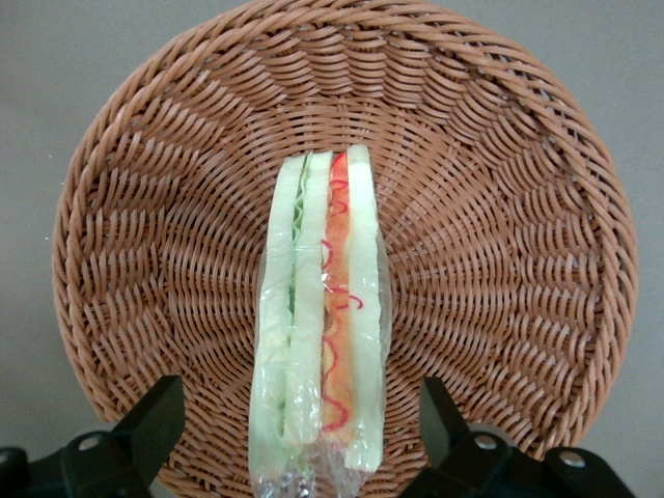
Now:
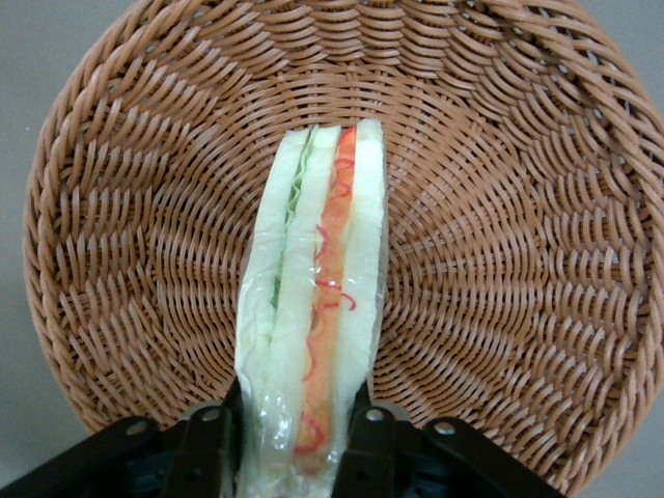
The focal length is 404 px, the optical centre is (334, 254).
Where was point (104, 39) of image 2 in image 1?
[128, 82]
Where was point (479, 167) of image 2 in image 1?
[456, 185]
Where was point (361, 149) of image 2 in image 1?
[352, 171]
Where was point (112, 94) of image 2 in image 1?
[133, 128]
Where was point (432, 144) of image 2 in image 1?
[414, 166]
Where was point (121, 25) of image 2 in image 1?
[144, 70]
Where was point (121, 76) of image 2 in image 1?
[142, 113]
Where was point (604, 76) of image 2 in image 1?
[555, 110]
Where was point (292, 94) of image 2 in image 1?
[289, 124]
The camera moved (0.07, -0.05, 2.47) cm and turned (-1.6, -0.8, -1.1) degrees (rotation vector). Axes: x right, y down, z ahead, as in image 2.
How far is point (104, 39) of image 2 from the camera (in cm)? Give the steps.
Same point in image 1: (128, 82)
Lens distortion: small
With the camera's turn undone = (128, 82) rotated by (1.6, 0.8, 1.1) degrees = (136, 66)
Shift in x = 136 - 104 = 32 px
Pixels from centre = 136 - 334 = -198 px
Depth = (focal length * move right - pixels from centre * move ahead) / shift = (404 * 0.07 - (-198) * 2.47) / 32 = (28.28 - (-489.06)) / 32 = 517.34 / 32 = 16.2 cm
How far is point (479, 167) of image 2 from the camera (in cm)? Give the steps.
Same point in image 1: (456, 185)
Lens distortion: small
With the camera's turn undone = (456, 185) rotated by (1.6, 0.8, 1.1) degrees = (464, 175)
Shift in x = 464 - 479 = -15 px
Pixels from centre = 464 - 334 = 130 px
Depth = (focal length * move right - pixels from centre * move ahead) / shift = (404 * 0.07 - 130 * 2.47) / (-15) = (28.28 - 321.1) / (-15) = -292.82 / (-15) = 19.5 cm
